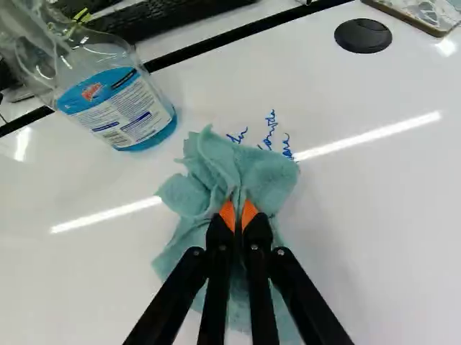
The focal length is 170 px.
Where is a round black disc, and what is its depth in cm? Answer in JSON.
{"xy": [364, 34], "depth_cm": 27.9}
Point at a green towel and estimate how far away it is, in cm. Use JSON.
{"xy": [200, 173], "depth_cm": 17.4}
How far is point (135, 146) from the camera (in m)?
0.259
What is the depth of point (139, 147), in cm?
26.3
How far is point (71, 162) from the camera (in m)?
0.290
